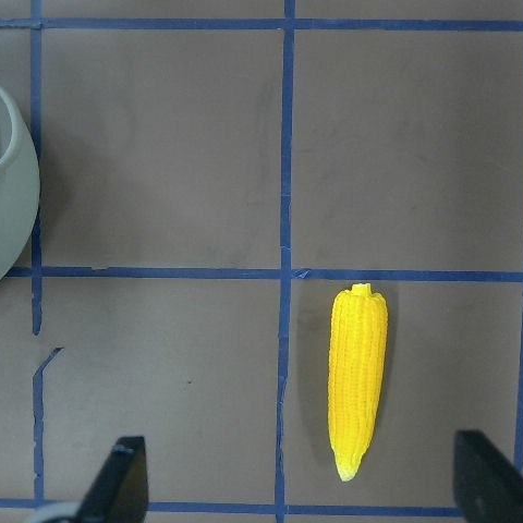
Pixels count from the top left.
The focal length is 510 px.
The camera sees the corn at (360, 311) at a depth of 45.0 cm.
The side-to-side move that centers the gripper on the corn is 7.5 cm to the right.
